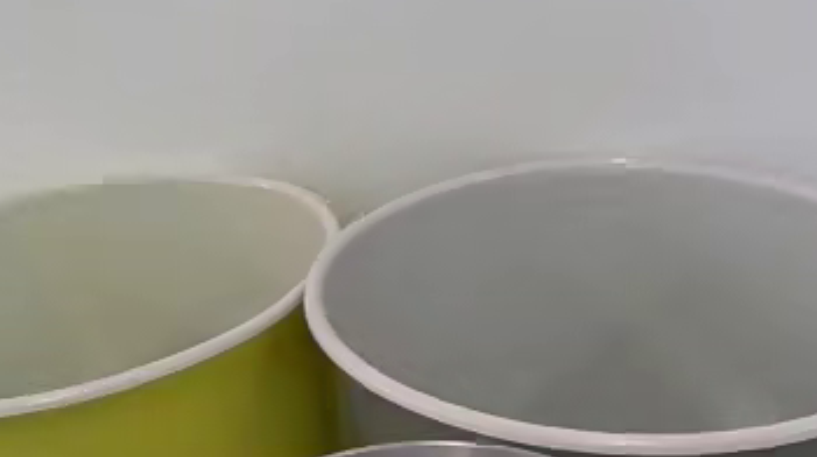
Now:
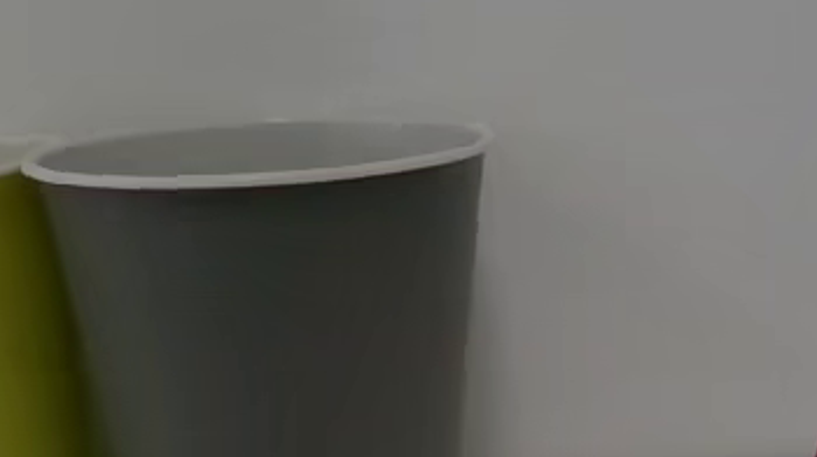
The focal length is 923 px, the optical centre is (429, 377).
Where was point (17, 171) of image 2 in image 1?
[298, 314]
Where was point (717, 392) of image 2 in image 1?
out of view
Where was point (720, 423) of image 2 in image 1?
out of view
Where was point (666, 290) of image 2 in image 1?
out of view
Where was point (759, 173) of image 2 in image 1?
out of view
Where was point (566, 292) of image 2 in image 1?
out of view
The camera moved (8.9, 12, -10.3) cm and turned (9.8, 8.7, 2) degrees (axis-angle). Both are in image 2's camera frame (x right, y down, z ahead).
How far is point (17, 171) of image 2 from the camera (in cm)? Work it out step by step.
Same point in image 1: (298, 314)
Lens distortion: small
With the camera's turn undone = (298, 314) rotated by (-9.8, -8.7, -2) degrees = (150, 480)
Parallax in y = 480 − 171 = 309 px
Pixels from centre = 480 − 377 = 103 px
Depth = (focal length × move down − pixels from centre × move ahead) ÷ parallax = (923 × 12 − 103 × (-10.3)) ÷ 309 = (11076 − (-1060.9)) ÷ 309 = 12136.9 ÷ 309 = 39.3 cm
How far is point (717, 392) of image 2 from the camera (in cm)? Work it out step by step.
Same point in image 1: out of view, so can't triangulate
Depth ≈ 57.0 cm
